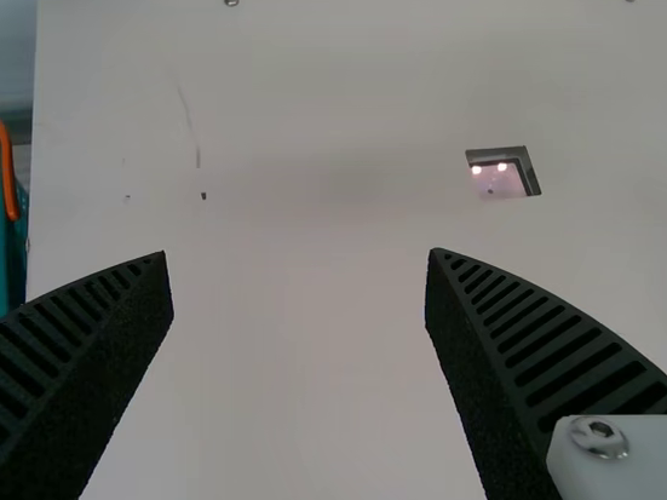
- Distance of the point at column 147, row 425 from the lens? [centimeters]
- Approximately 30.8 centimeters
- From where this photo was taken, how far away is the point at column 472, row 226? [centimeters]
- Approximately 39.8 centimeters
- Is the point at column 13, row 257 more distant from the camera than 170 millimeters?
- Yes
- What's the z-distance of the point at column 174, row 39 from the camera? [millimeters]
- Approximately 418 millimeters
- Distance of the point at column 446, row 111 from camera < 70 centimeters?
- Yes
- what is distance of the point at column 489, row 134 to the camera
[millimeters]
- Approximately 434 millimeters
